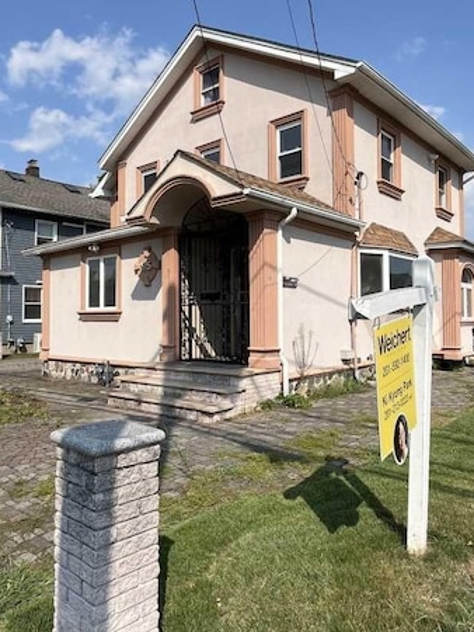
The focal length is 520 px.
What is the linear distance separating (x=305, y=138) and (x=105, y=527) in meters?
10.6

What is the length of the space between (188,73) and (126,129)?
8.20 feet

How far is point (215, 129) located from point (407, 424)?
11.1 metres

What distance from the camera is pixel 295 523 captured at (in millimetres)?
4110

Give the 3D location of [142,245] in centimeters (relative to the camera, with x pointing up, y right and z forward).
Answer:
(161, -215, 1146)

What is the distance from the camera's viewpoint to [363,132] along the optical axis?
11906 millimetres

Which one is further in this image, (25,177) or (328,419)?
(25,177)

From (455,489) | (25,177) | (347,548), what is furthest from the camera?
(25,177)

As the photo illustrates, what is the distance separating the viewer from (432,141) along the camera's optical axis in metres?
14.9

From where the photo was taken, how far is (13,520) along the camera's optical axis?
439cm

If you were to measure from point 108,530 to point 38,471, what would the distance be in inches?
150

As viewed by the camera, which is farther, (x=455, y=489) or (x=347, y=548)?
(x=455, y=489)

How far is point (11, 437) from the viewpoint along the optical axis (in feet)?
24.0

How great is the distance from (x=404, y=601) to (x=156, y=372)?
7832mm

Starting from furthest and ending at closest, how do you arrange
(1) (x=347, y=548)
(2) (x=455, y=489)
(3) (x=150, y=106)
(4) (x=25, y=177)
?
(4) (x=25, y=177)
(3) (x=150, y=106)
(2) (x=455, y=489)
(1) (x=347, y=548)

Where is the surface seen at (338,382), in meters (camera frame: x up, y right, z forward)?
(-1.36, 2.09, 10.83)

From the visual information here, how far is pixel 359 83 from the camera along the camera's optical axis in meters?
11.2

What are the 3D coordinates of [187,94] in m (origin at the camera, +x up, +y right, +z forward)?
(6.01, -1.37, 13.76)

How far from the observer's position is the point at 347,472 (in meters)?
5.35

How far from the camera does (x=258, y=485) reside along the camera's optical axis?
17.0 feet

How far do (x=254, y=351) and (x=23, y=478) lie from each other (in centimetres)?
475

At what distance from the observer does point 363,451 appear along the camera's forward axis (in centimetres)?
619
